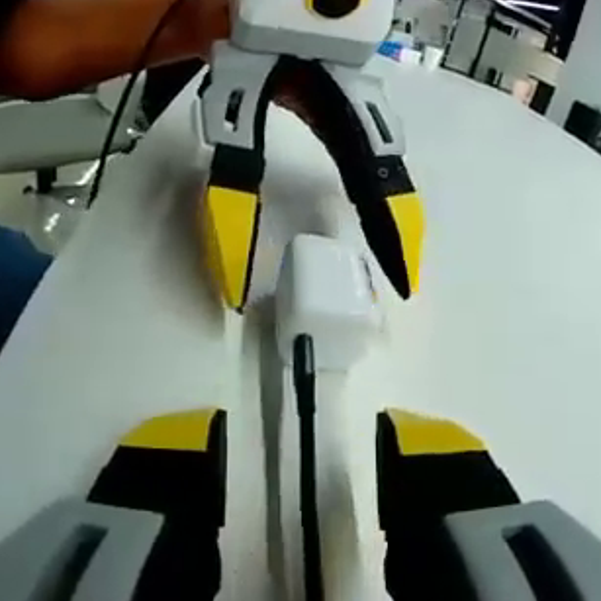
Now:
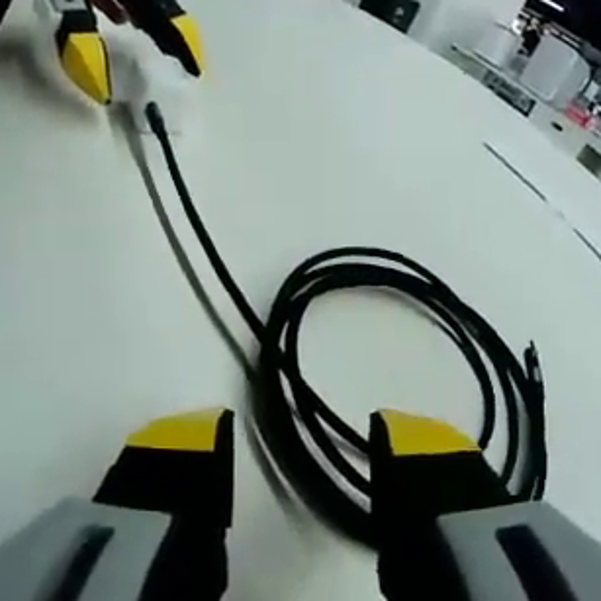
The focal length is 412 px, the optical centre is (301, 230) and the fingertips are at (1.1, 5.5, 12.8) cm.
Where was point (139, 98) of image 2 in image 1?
[288, 319]
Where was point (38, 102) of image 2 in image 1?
[162, 263]
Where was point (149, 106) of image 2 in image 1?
[300, 338]
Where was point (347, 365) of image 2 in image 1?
out of view
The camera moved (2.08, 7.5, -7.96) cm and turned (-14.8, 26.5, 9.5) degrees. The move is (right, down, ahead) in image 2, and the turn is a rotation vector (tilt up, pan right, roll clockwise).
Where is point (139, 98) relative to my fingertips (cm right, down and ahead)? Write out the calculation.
In image 1: (288, 319)
Lens distortion: too large to triangulate
Depth by eye: about 23.3 cm
Right of the camera: about -10.0 cm
Down from the camera: about -8.2 cm
From the fingertips = (right, down, depth) - fingertips = (-10.0, -8.2, 23.3) - (1.1, 5.5, 12.8) = (-11.1, -13.7, 10.5) cm
Between the fingers? no
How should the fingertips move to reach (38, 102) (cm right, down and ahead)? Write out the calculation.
In image 1: (162, 263)
Lens distortion: too large to triangulate
Depth by eye: about 22.3 cm
Right of the camera: about -17.5 cm
Down from the camera: about -8.5 cm
From the fingertips = (right, down, depth) - fingertips = (-17.5, -8.5, 22.3) - (1.1, 5.5, 12.8) = (-18.6, -14.0, 9.5) cm
Between the fingers? no
